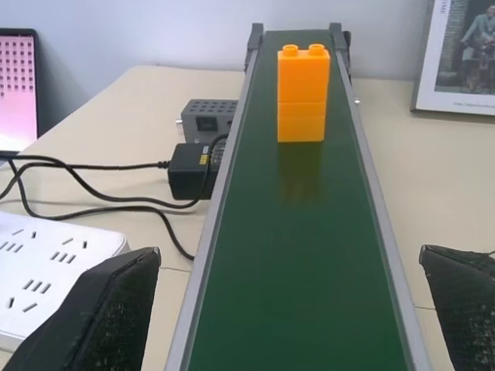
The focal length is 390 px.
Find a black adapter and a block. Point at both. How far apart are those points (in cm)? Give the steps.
Black adapter: pixel (196, 168), depth ≈ 32.7 cm
Block: pixel (303, 92), depth ≈ 24.9 cm
Offset in the image plane ≈ 9.1 cm
Depth offset = 32.7 - 24.9 = 7.8 cm
Total distance = √(offset in the image plane² + depth offset²) = √(9.1² + 7.8²) = 12.0 cm
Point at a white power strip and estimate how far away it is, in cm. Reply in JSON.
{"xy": [16, 276], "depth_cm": 24.4}
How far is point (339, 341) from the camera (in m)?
0.149
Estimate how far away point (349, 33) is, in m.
0.505
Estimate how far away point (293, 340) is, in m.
0.150
